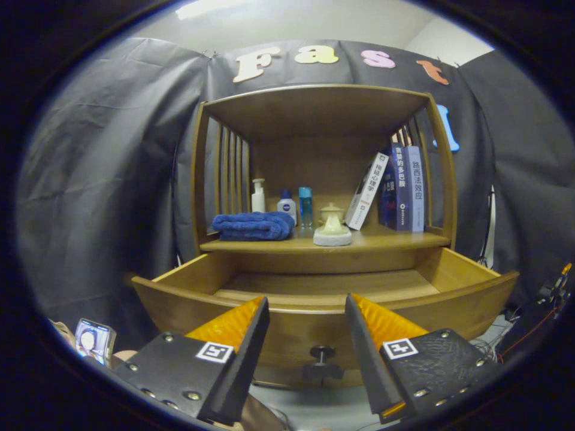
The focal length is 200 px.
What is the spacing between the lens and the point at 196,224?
0.388m

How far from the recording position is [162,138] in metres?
0.672

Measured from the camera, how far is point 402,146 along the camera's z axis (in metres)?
0.433

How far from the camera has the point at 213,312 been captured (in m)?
0.169

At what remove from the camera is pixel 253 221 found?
42.8cm

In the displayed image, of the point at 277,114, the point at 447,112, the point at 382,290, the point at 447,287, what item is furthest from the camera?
the point at 447,112

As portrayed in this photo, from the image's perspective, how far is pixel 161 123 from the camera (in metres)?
0.643

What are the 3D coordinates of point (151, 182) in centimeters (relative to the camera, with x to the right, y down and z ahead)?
(-57.0, -16.1, 66.5)

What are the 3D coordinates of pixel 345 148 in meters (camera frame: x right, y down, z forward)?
(0.206, -0.284, 0.660)

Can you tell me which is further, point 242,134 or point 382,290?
point 242,134

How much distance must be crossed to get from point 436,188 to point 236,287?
0.567 meters

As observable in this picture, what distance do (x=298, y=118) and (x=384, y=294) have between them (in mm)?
572

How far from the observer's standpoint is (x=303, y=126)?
569 mm

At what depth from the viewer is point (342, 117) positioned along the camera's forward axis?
49.6 centimetres

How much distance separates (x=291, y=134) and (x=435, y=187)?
50.5 centimetres

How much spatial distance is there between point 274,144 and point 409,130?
48.0 centimetres

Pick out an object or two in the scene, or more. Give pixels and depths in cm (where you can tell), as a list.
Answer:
- books (399, 188): 44.3 cm
- pulled-out drawer (315, 312)
- bottle (259, 196): 64.2 cm
- towel (252, 227): 41.8 cm

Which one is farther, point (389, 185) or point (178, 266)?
point (178, 266)
